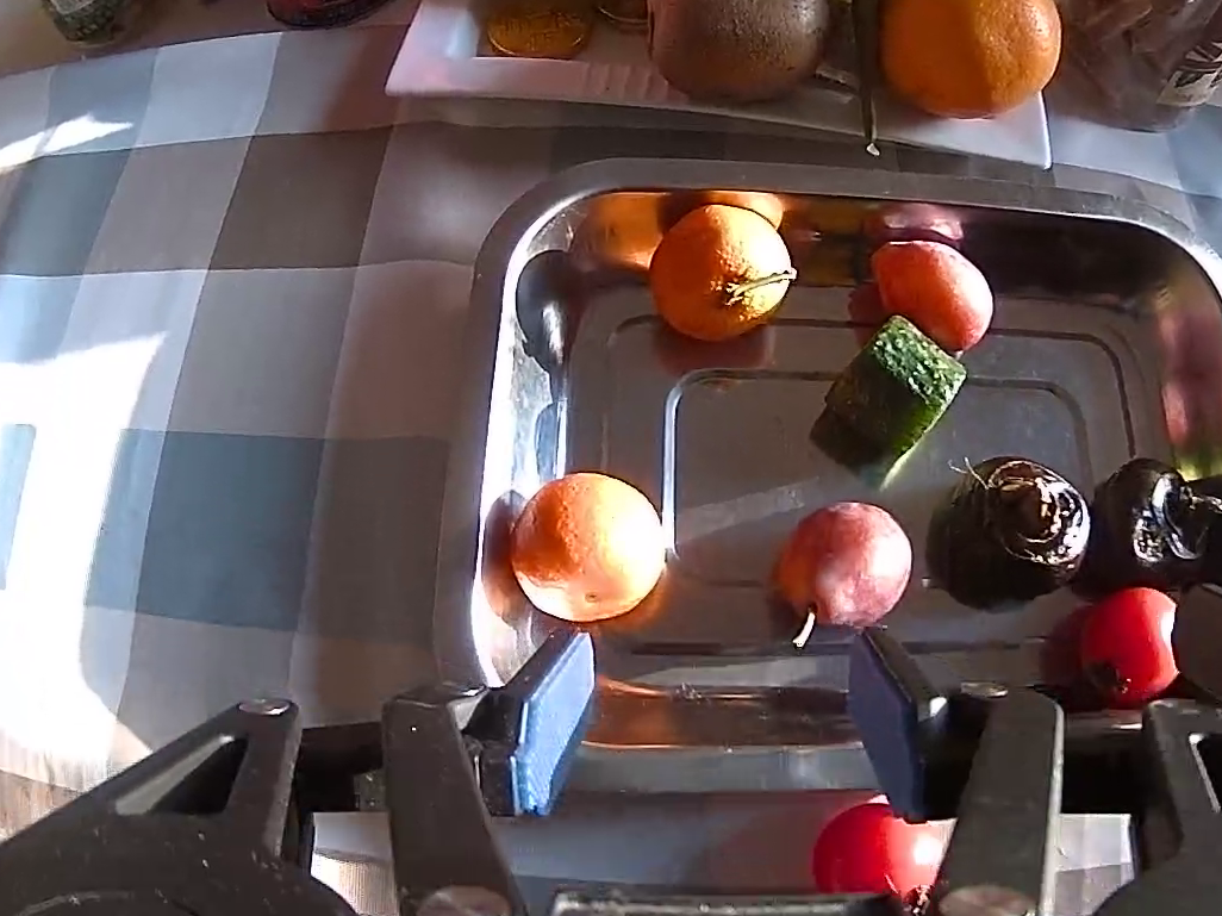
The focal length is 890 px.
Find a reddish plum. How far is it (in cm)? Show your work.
Location: (846, 562)
Edge pixels: (813, 623), (877, 506)
Apparent size = √((877 - 813)² + (623 - 506)²) = 133 px
True size ≈ 3.7 cm
Distance = focal length · true size / apparent size = 890 · 3.7 / 133 = 24.8 cm
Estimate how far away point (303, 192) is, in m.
0.30
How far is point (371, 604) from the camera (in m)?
0.25
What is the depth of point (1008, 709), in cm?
9.4
